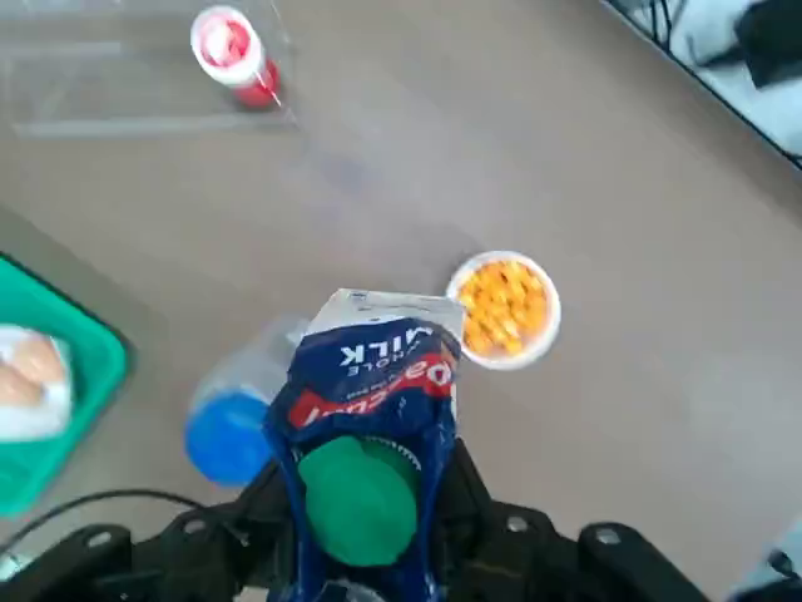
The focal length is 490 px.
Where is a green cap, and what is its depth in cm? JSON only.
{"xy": [360, 503], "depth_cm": 10.6}
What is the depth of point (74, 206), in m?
0.534
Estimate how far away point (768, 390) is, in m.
0.588
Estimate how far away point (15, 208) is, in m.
0.533
